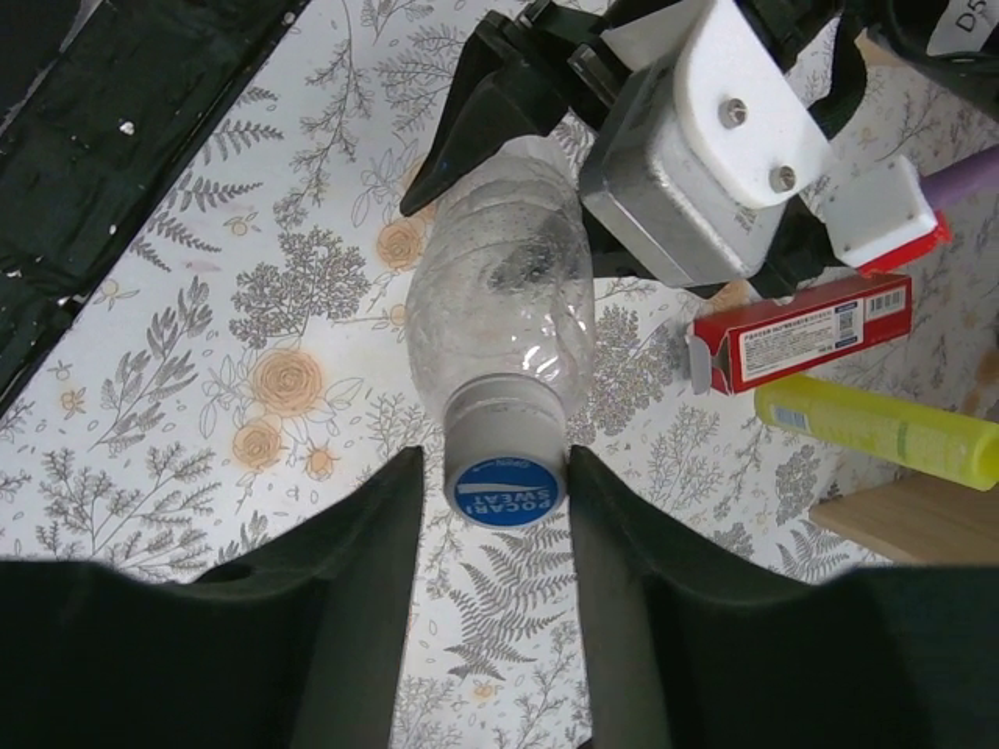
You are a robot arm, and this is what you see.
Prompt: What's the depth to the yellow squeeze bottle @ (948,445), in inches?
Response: That's 14.3 inches.

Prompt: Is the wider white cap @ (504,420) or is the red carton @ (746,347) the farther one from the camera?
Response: The red carton sits farther back.

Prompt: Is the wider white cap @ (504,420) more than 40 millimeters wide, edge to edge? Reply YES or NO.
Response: NO

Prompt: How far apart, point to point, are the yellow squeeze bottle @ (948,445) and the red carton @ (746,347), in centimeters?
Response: Looks like 13.4 centimeters.

